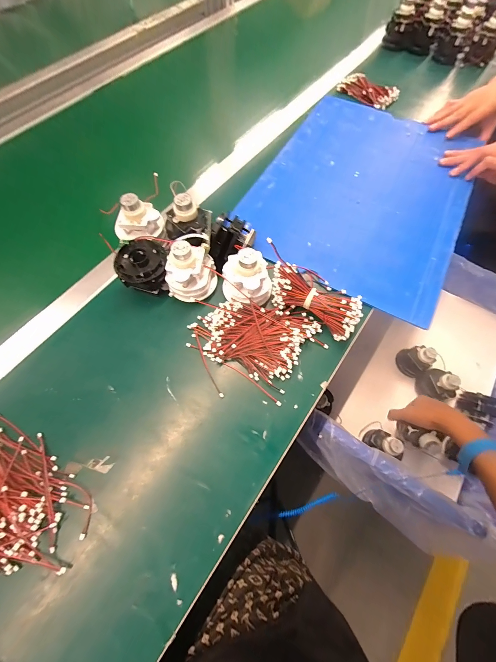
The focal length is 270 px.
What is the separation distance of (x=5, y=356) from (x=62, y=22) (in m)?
1.14

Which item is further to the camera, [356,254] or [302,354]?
[356,254]

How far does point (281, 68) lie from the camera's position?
1003 millimetres

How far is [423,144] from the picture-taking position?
21.58 inches

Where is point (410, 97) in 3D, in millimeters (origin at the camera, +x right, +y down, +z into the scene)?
(460, -661, 754)

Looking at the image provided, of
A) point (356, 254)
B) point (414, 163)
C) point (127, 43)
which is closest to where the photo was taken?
point (356, 254)

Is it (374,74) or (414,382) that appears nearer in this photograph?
(414,382)

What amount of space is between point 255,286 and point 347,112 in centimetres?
51.7

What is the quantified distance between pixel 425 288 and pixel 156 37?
1014 mm

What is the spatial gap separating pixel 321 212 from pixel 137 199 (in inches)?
11.87

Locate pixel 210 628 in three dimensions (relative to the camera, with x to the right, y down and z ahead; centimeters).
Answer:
(-4.8, 37.8, 34.0)

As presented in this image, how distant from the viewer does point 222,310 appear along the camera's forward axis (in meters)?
0.36

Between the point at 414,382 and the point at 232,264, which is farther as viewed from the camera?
the point at 414,382

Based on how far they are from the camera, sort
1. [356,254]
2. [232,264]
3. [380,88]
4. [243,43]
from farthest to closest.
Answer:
[243,43] → [380,88] → [356,254] → [232,264]

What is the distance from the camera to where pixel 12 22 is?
75.6cm

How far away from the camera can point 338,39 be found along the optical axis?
1.04 meters

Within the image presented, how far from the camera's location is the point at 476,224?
0.64 metres

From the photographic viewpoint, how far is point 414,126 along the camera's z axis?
0.56 meters

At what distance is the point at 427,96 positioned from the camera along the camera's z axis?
74.3 centimetres

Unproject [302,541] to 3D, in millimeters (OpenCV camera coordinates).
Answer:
(181, 693, 878)

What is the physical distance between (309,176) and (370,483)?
581 mm

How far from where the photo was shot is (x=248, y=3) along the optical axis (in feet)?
2.72

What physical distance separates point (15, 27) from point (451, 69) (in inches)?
48.12
